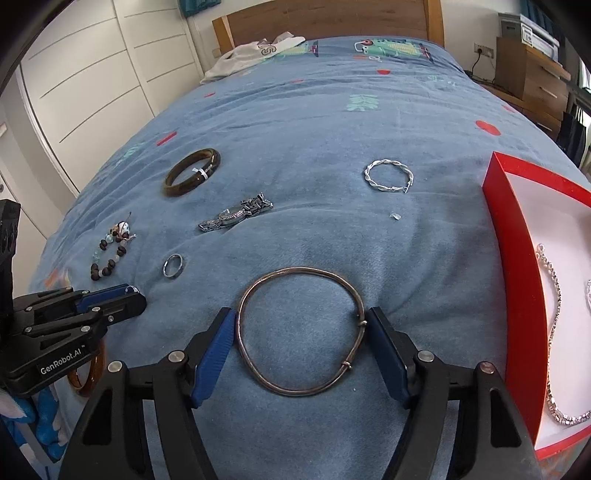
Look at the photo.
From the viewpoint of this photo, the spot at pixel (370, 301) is one hundred eight millimetres away.
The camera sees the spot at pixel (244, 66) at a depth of eight hundred sixty-two millimetres.
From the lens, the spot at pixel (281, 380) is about ninety-four millimetres away.
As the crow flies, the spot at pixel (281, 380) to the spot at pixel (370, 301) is fifty-eight millimetres.
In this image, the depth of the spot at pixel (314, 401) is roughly eighty-five millimetres.
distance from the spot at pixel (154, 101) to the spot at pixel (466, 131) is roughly one thousand six hundred four millimetres
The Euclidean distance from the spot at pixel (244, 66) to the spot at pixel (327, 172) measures one thousand one hundred sixty-eight millimetres.
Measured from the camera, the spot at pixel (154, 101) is nine hundred eighty-five millimetres away.
